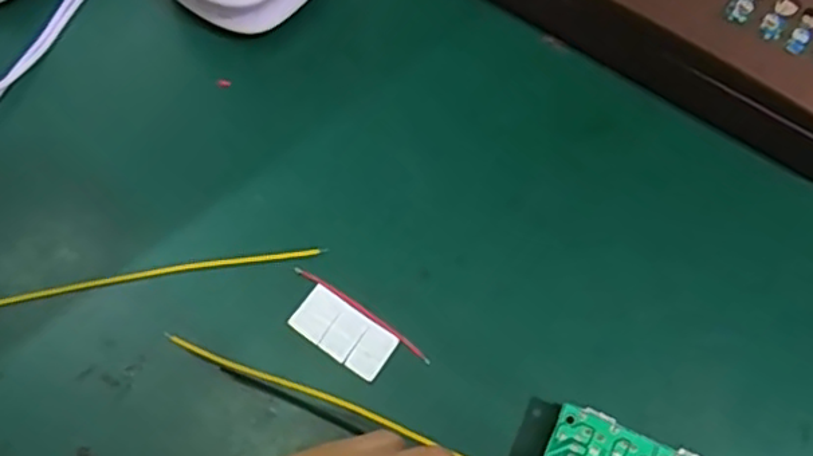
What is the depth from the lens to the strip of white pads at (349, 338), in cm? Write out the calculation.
Opposite edges: (300, 303), (386, 363)
True size across the line of sight ~ 3.0 cm
Size in pixels = sqrt((386 - 300)**2 + (363 - 303)**2) = 105 px
Focal length ~ 750 px
Depth = focal length * true size / size in pixels = 750 * 3.0 / 105 = 21.4 cm
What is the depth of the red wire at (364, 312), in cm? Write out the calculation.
Opposite edges: (295, 267), (429, 360)
True size across the line of sight ~ 4.8 cm
Size in pixels = sqrt((429 - 295)**2 + (360 - 267)**2) = 163 px
Depth = focal length * true size / size in pixels = 750 * 4.8 / 163 = 22.1 cm
